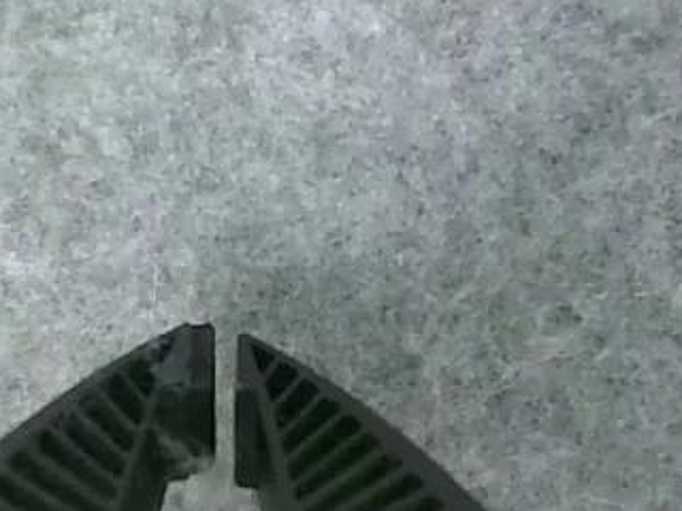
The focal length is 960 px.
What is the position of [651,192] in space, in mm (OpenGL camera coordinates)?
(45, 9, -142)

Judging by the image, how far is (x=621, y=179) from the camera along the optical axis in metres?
0.142

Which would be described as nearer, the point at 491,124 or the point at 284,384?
the point at 284,384

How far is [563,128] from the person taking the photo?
142 mm

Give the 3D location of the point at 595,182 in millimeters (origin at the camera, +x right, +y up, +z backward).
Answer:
(37, 11, -142)

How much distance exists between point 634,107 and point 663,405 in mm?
43

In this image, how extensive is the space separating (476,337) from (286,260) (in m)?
0.029

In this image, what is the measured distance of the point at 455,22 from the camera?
0.468ft

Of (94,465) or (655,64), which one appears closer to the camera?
(94,465)

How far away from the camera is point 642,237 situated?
0.142m

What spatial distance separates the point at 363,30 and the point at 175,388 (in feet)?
0.202

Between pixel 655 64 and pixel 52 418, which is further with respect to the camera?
pixel 655 64

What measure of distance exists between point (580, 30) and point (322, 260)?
51mm

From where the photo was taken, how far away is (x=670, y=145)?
5.62 inches

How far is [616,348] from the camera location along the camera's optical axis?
0.463 feet

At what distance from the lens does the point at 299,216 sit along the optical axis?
141 millimetres

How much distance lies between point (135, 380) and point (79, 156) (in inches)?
1.58

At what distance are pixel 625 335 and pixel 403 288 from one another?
0.105ft

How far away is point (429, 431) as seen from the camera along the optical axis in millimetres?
140

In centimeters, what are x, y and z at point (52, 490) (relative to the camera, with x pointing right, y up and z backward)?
(-3.0, -2.4, -10.0)

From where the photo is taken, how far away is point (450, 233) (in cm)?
14.1
